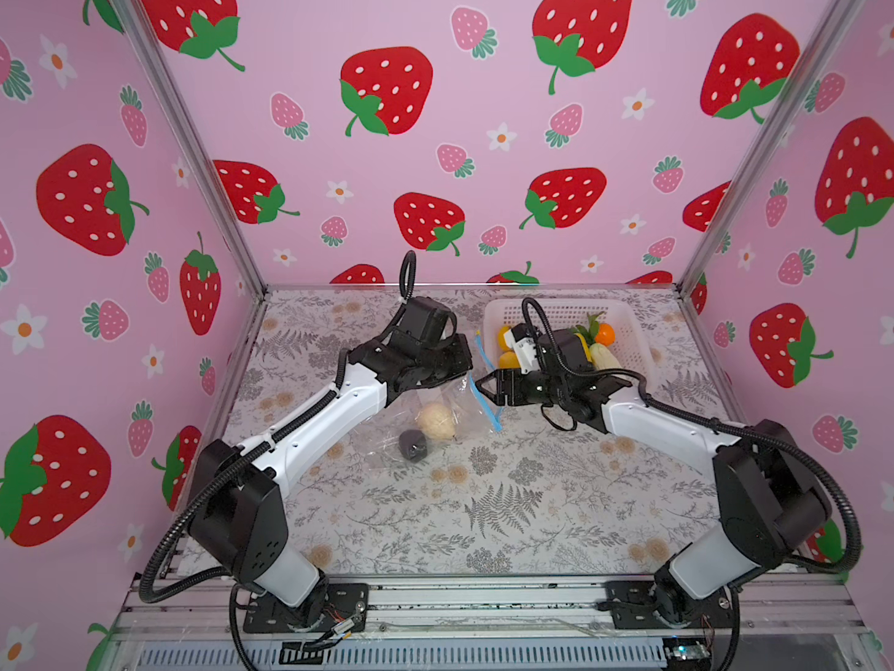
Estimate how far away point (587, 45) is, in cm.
82.5
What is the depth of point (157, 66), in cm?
81.1
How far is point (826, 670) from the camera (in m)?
0.70
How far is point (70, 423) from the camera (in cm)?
66.1
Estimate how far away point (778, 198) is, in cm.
93.5
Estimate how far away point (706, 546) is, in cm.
57.0
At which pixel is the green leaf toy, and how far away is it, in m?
(595, 326), 1.067 m
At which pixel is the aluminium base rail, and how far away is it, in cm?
(786, 622), 74.4 cm
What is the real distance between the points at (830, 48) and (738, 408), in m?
0.73
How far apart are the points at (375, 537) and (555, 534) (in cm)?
33.5
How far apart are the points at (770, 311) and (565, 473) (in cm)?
55.9
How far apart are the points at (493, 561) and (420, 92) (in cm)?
89.7
